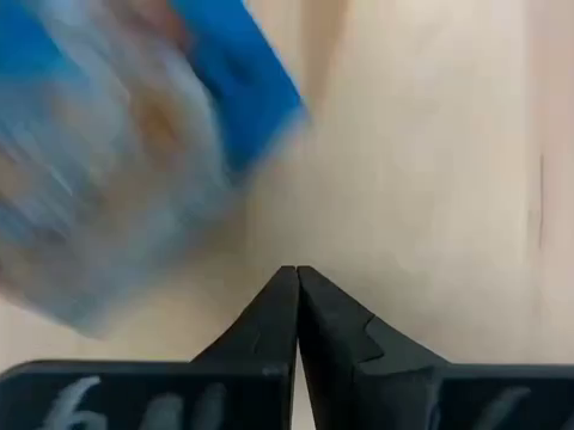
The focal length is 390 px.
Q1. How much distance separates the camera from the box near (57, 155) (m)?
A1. Approximately 0.113 metres.

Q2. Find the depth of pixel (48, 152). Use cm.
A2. It's about 11.3 centimetres away.

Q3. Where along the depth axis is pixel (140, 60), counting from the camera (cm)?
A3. It's about 11.7 centimetres away.

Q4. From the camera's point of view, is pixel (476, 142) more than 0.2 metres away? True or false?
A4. False

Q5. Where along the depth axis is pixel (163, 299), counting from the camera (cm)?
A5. It's 11.4 centimetres away.

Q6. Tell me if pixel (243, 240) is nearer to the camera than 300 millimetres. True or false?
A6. True

